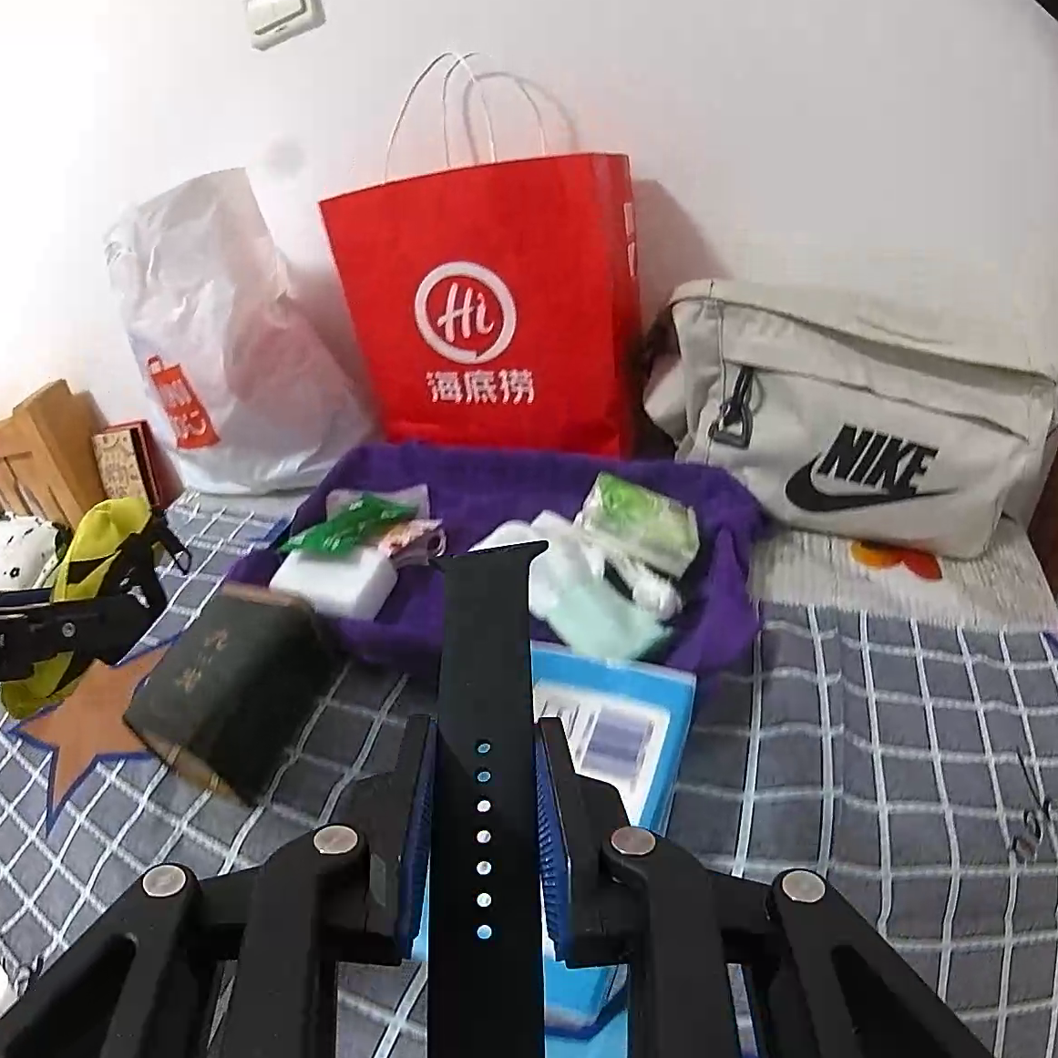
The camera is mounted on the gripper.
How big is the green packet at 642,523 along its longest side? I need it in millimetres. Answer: 81 mm
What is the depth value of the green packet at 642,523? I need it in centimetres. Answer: 34.6 cm
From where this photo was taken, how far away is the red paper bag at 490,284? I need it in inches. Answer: 14.8 in
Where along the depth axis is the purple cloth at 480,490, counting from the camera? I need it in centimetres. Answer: 47.0 cm
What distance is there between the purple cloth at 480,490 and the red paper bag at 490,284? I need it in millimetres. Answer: 172 mm
